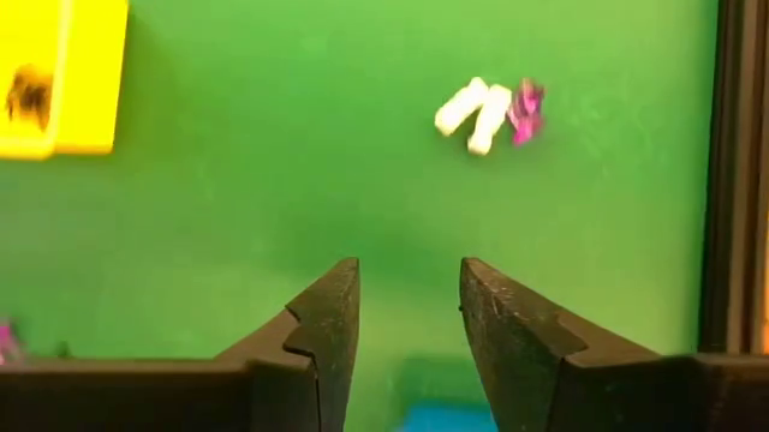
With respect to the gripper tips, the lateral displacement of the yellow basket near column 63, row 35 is 0.156 meters to the left.
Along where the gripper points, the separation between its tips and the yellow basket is 0.097 meters.
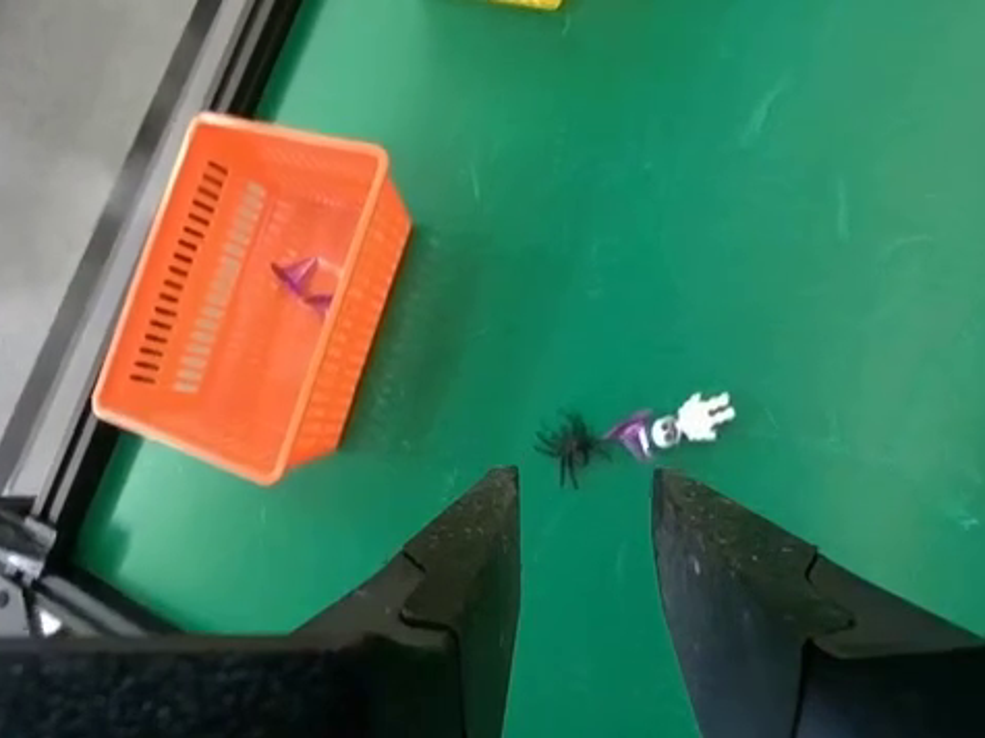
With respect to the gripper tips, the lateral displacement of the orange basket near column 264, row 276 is 0.152 meters to the left.
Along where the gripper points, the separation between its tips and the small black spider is 0.180 meters.
